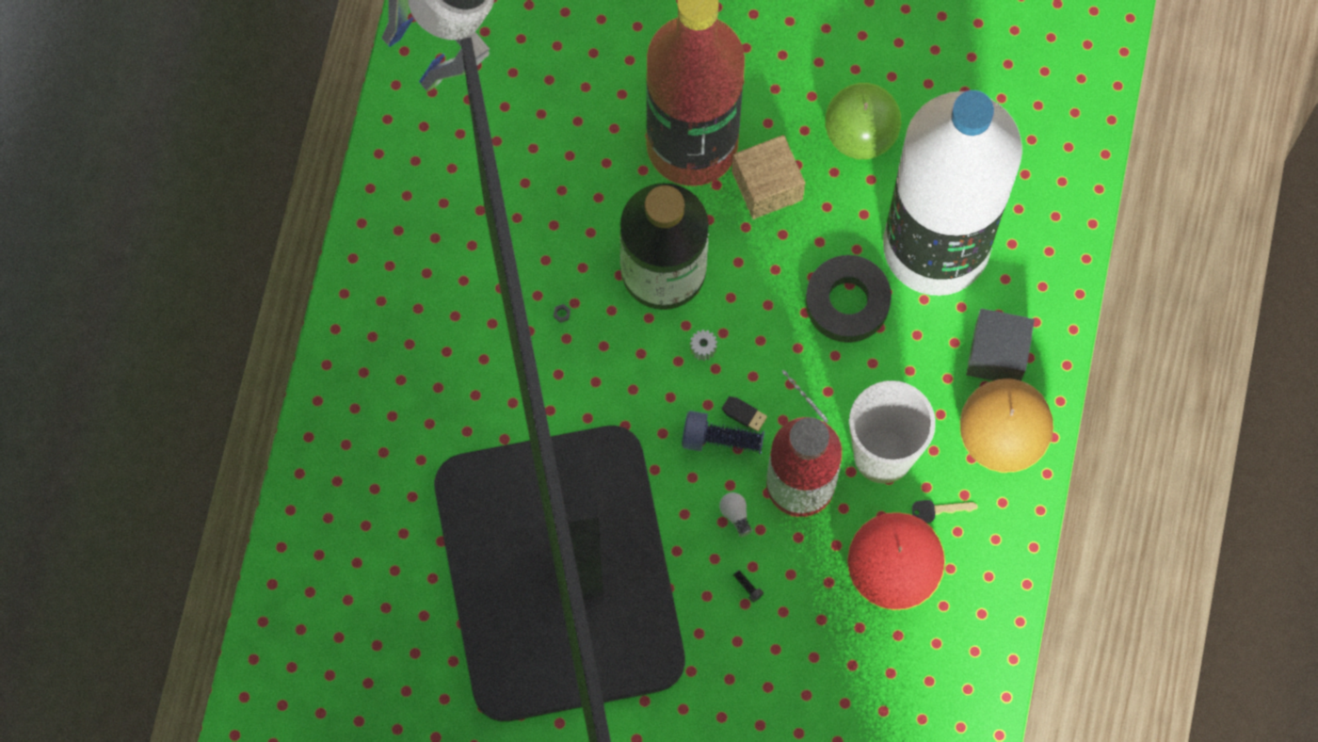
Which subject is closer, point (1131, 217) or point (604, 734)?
point (604, 734)

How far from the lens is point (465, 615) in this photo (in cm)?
257.8

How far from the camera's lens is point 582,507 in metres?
2.33

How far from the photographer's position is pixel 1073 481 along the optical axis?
3.36 m

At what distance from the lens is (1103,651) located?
3308mm

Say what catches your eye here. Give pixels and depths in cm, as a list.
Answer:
- bulb (735,512): 259.4 cm
- bolt (716,434): 260.8 cm

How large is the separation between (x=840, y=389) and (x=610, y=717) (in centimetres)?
32.5

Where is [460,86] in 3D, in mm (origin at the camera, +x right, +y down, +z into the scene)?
(-165, -236, 2712)

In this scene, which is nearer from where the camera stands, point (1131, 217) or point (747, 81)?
point (747, 81)

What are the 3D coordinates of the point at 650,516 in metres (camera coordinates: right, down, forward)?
(-0.006, 0.116, 2.601)

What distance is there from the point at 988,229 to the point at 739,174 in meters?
0.23

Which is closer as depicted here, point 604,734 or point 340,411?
point 604,734

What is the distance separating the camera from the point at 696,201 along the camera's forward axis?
2559 millimetres

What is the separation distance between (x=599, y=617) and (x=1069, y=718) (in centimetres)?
86.1

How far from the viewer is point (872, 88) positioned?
2.66m

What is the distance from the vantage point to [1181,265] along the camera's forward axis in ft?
11.23

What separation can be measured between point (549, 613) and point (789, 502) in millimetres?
209

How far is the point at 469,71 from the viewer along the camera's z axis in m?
2.23
